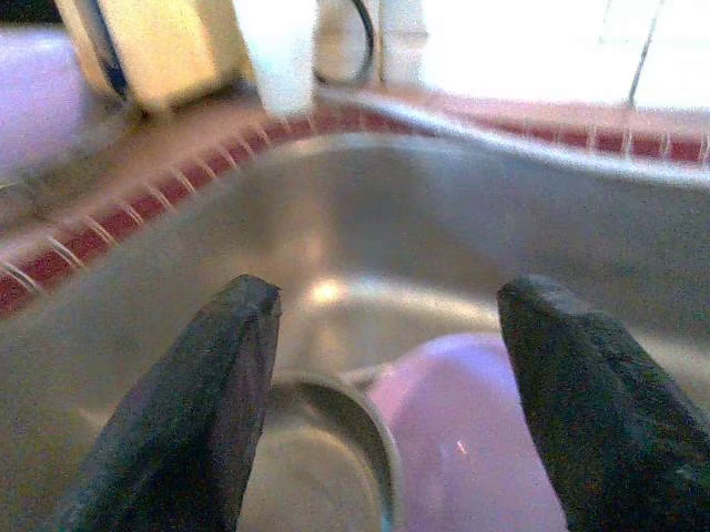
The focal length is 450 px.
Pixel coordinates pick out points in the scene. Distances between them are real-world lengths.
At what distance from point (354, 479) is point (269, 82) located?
10.23 inches

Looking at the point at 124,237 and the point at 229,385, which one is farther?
the point at 124,237

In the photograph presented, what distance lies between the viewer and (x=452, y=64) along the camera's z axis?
35.2 centimetres

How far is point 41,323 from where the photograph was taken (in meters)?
0.187

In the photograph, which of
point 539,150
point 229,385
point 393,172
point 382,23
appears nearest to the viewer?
point 229,385

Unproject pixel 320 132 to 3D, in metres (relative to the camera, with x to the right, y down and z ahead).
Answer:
(-0.024, -0.090, 0.314)

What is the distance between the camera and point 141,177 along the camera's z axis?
0.251 metres

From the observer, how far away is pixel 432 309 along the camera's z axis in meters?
0.341

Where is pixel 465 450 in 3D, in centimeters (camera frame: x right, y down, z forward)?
(5.8, 9.8, 22.9)

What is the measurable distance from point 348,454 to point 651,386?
0.636 ft

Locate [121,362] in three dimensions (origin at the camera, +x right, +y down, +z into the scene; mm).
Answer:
(-118, 52, 226)

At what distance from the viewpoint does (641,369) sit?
64mm

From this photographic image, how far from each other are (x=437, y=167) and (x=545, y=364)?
0.784 ft

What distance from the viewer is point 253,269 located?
31.4cm

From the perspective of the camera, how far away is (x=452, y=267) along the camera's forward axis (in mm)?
338

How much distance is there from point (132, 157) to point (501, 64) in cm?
27.2

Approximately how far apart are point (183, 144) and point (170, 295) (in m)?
0.102

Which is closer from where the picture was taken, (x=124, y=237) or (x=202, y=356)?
(x=202, y=356)

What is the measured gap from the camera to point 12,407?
177 millimetres

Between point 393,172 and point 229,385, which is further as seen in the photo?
point 393,172

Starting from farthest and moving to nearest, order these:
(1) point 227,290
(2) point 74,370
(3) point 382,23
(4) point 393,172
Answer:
(3) point 382,23 > (4) point 393,172 > (2) point 74,370 > (1) point 227,290

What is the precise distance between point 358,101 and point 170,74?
13.0 cm

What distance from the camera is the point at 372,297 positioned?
353 mm
